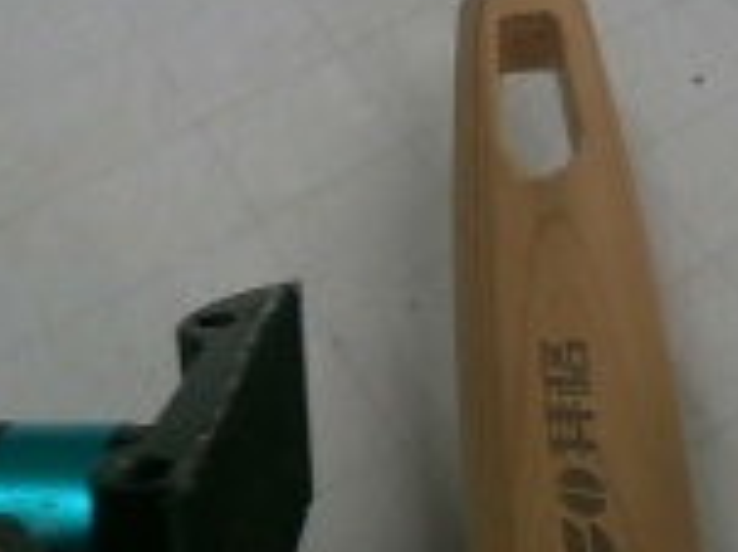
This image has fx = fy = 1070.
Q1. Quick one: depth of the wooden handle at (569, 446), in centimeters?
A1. 10.3 centimeters

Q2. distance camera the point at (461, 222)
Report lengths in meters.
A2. 0.119 meters

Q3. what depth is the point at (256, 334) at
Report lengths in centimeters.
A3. 8.7 centimeters

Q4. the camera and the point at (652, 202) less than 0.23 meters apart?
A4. yes

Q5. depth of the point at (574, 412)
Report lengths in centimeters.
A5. 10.4 centimeters

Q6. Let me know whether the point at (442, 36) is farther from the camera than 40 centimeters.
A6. no

